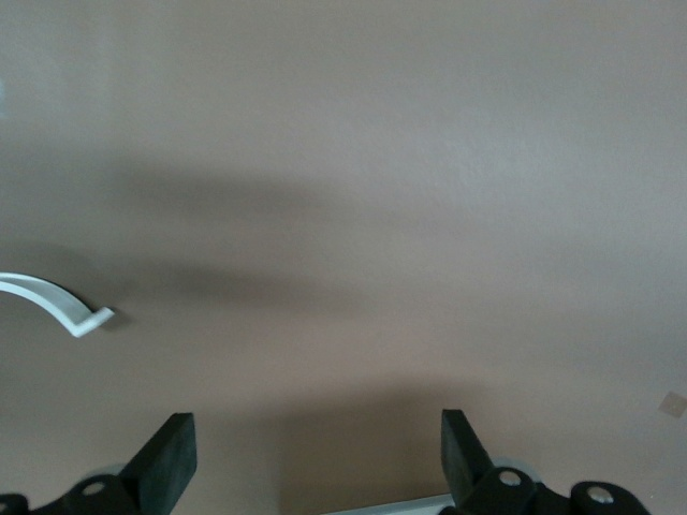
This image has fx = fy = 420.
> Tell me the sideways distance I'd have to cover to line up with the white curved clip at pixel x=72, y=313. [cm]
left: 22.3 centimeters
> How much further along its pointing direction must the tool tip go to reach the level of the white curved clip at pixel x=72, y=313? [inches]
7.3 inches
